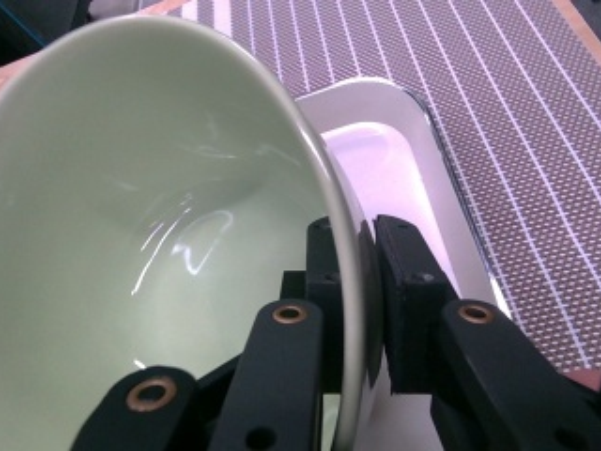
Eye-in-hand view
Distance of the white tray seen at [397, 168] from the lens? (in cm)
~15.8 cm

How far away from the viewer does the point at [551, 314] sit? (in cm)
~11.9 cm

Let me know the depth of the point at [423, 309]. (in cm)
~7.2 cm

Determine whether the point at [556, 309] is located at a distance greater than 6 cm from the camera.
yes

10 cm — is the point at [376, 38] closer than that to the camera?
no

